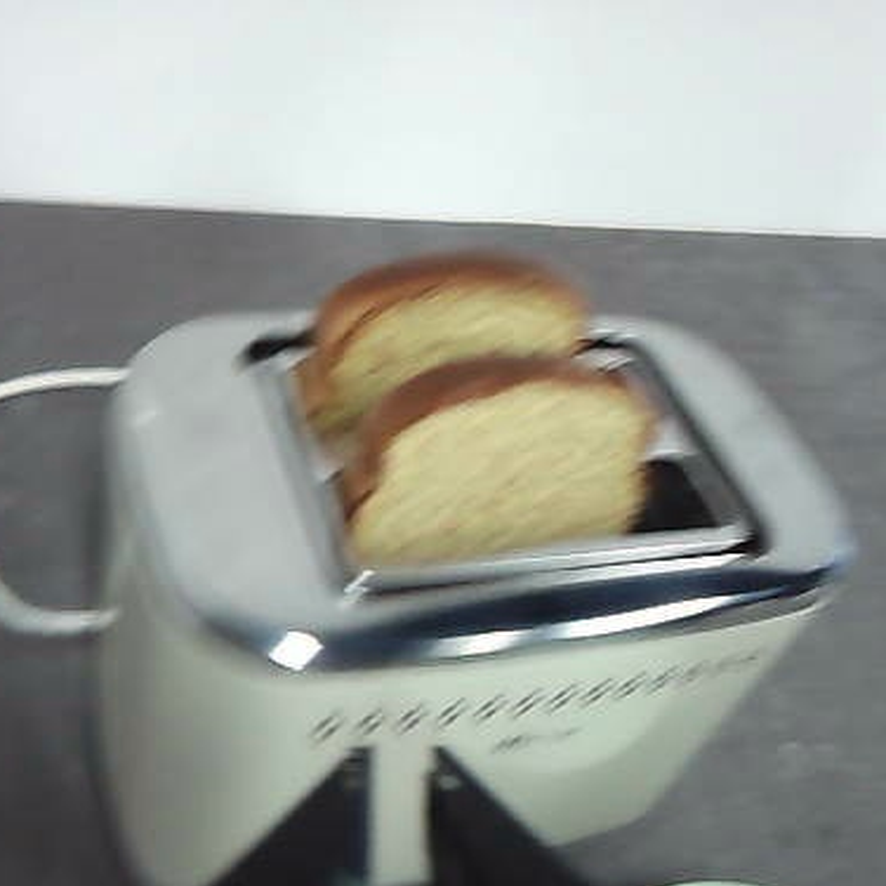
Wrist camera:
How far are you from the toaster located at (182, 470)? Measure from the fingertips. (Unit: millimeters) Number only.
220

